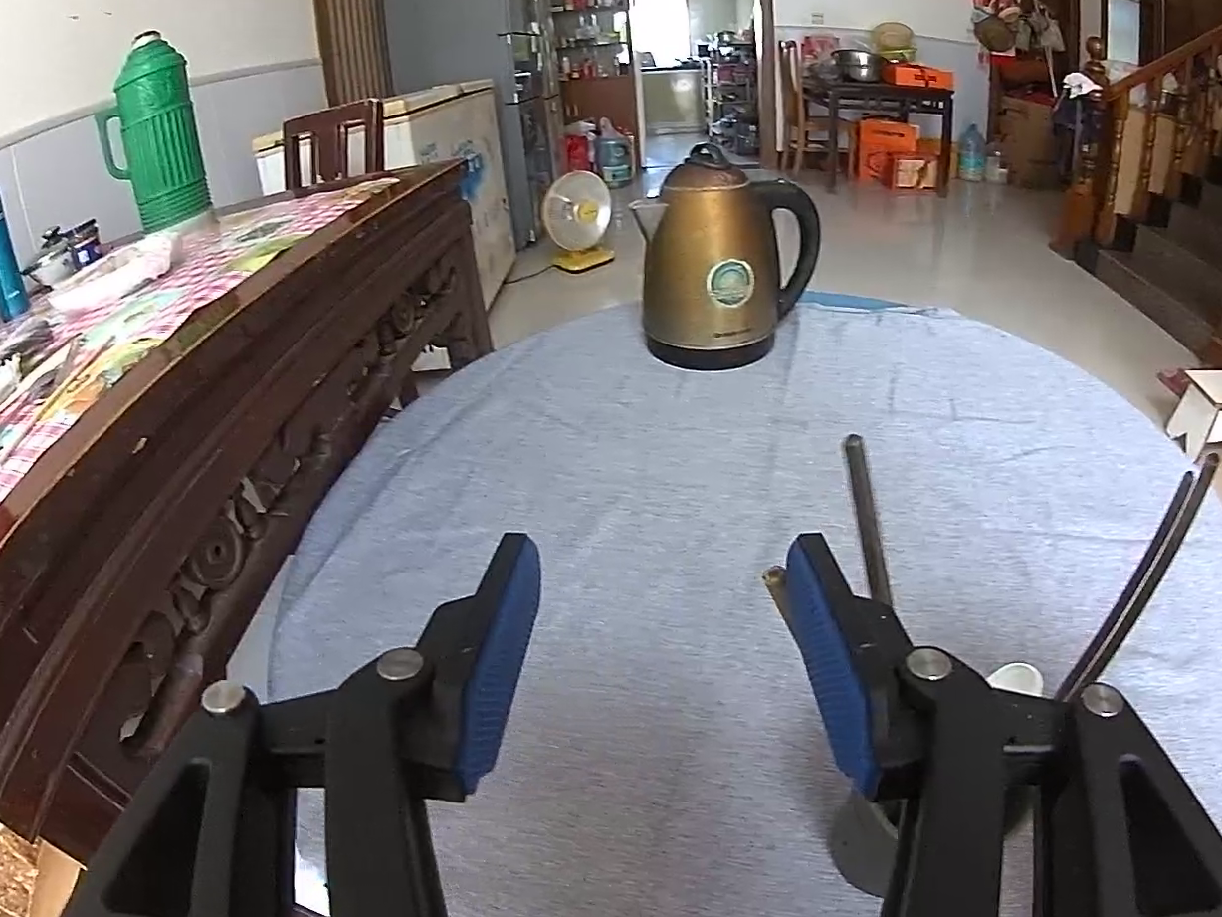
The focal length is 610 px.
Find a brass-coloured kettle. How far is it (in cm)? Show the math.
Location: (716, 299)
Opposite edges: (662, 359), (751, 180)
Span in the image = √((751 − 662)² + (359 − 180)²) = 200 px
Real span ≈ 21.9 cm
Depth = focal length × real span / span in the image = 610 × 21.9 / 200 = 66.8 cm
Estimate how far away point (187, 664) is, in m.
0.310
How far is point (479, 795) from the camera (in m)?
0.279
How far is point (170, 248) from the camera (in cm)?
52.6
